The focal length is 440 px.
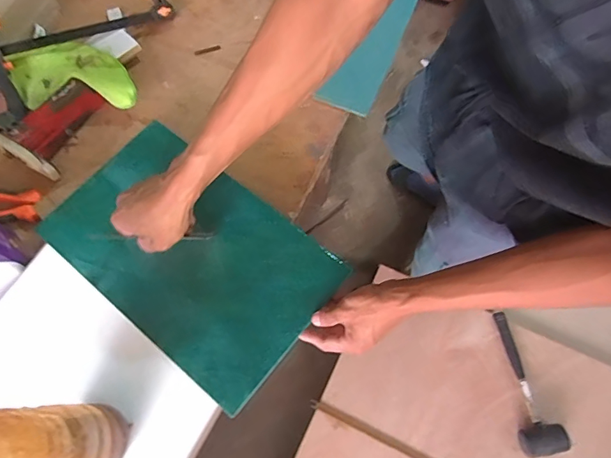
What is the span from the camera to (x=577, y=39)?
0.304 metres

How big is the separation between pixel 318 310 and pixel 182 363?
191mm

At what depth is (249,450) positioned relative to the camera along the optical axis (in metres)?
1.250

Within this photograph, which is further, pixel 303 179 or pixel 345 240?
pixel 345 240

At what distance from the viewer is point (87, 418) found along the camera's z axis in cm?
46.9

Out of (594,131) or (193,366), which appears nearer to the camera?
(594,131)

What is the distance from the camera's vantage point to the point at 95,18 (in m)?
0.845

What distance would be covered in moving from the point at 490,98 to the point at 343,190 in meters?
1.091

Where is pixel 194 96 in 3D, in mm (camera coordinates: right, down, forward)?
(-195, -234, 773)

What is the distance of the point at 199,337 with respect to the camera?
0.586 m

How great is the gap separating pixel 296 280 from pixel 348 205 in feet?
2.981

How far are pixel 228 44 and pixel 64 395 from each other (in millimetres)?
635

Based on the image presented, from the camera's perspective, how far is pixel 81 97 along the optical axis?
2.371 ft

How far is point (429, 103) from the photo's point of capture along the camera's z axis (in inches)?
23.79

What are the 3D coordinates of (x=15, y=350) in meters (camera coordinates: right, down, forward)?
(-0.387, 0.162, 0.587)

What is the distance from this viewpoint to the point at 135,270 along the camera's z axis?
0.614 metres

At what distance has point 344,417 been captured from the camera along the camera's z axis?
87.4 cm

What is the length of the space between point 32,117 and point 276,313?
0.485 metres

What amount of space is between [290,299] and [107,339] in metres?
0.247

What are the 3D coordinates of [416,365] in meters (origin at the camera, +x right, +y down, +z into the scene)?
(0.231, 0.283, 0.919)

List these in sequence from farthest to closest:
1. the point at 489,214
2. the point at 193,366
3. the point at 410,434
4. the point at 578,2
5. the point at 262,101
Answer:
the point at 410,434 → the point at 193,366 → the point at 489,214 → the point at 262,101 → the point at 578,2

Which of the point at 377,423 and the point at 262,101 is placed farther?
the point at 377,423

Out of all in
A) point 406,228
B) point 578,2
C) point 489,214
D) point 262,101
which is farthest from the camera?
point 406,228
